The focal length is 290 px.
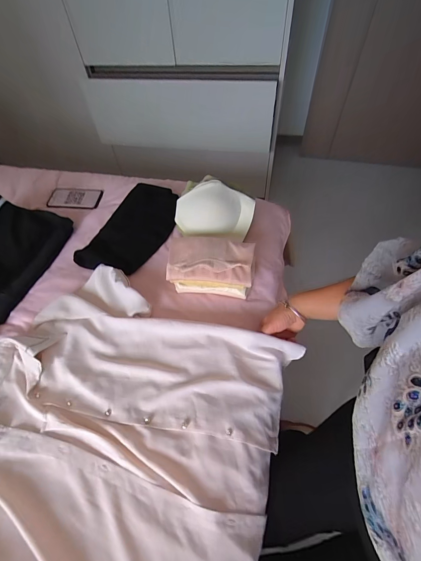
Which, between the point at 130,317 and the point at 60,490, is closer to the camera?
the point at 60,490

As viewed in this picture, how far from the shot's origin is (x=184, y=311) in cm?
64.2

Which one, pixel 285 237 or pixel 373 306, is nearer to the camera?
pixel 373 306

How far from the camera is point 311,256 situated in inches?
85.45

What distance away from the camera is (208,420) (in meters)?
0.508

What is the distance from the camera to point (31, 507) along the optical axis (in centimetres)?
43.5

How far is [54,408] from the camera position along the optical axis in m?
0.520

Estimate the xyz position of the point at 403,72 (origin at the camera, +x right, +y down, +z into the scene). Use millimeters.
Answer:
(831, -894, 1295)

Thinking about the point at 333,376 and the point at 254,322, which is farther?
the point at 333,376

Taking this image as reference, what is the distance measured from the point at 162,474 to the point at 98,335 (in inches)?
11.53

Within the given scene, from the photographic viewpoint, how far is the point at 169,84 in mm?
1235

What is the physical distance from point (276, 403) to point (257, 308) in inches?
7.78

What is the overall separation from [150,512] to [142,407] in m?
0.155

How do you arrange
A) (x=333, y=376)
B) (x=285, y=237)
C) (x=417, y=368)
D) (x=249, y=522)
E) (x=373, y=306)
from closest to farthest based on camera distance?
(x=417, y=368)
(x=373, y=306)
(x=249, y=522)
(x=285, y=237)
(x=333, y=376)

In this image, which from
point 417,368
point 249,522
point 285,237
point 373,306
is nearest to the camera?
point 417,368

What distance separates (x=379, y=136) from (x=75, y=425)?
184.9cm

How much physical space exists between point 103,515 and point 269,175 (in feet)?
5.008

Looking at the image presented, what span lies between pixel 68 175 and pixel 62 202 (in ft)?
0.481

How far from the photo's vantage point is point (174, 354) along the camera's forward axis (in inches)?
22.95

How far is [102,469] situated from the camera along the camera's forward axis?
1.538 ft

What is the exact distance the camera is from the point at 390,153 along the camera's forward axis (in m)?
1.662

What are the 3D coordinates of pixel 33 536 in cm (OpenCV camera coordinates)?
(-25.9, 37.5, 41.4)

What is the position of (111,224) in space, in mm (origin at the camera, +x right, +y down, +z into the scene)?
(-248, -139, 726)
